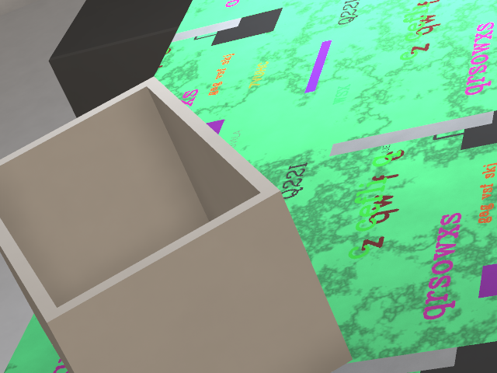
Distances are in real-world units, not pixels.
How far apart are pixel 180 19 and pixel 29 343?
5.421 ft

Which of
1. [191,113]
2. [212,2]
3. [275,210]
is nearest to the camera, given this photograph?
[275,210]

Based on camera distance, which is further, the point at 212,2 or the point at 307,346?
the point at 212,2

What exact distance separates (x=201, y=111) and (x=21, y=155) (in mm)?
371

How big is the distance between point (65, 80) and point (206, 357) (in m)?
1.994

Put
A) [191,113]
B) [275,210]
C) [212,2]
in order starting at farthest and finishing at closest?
1. [212,2]
2. [191,113]
3. [275,210]

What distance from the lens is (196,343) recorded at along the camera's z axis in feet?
3.855

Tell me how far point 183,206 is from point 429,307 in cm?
30.3

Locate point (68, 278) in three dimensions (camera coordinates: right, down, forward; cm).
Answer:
(-16.9, 8.7, 144.0)

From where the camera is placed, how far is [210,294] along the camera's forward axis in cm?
116.4

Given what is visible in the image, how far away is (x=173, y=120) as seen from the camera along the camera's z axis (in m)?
1.362

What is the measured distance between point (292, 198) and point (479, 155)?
187 mm

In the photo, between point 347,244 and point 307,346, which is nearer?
point 307,346

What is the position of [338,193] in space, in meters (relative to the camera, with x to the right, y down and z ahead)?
(0.086, 0.006, 1.459)

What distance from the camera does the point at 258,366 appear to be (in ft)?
3.952

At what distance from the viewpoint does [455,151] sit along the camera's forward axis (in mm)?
1443

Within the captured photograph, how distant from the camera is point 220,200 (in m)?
1.351

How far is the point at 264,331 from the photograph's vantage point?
1.195 metres

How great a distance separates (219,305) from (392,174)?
338mm

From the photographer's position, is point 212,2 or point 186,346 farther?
point 212,2

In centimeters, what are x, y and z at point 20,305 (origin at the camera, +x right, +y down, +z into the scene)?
(-48.1, 25.0, 323.1)

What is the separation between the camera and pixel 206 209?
4.770 feet

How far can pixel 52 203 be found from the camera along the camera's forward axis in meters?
1.407
